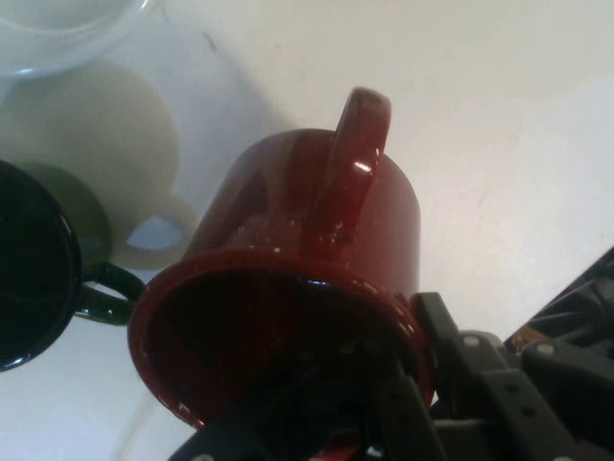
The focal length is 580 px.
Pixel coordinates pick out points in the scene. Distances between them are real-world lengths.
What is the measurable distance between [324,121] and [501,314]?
15.2 cm

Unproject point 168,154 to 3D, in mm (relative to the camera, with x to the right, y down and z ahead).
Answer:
(-74, -40, 309)

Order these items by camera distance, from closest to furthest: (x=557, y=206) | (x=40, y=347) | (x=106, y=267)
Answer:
(x=40, y=347)
(x=106, y=267)
(x=557, y=206)

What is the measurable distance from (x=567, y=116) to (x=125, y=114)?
24.1 cm

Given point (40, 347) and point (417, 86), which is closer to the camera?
point (40, 347)

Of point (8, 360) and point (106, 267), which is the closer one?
point (8, 360)

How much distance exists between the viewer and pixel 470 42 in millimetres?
315

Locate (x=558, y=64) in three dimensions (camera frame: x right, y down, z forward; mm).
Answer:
(138, -91, 322)

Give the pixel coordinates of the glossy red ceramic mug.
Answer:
(288, 278)

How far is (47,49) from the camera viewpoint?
0.951ft

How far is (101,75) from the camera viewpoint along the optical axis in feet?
0.981

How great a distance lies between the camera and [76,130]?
0.991 ft

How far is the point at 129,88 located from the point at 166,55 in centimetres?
2.6

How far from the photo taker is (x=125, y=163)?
0.307 meters

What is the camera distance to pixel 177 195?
312 millimetres

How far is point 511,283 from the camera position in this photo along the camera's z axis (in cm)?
33.8

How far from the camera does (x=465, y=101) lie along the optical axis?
1.049ft

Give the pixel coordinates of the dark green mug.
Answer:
(33, 278)

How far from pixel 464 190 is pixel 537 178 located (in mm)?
42

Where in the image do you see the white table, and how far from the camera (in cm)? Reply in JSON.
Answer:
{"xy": [500, 116], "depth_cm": 32.3}
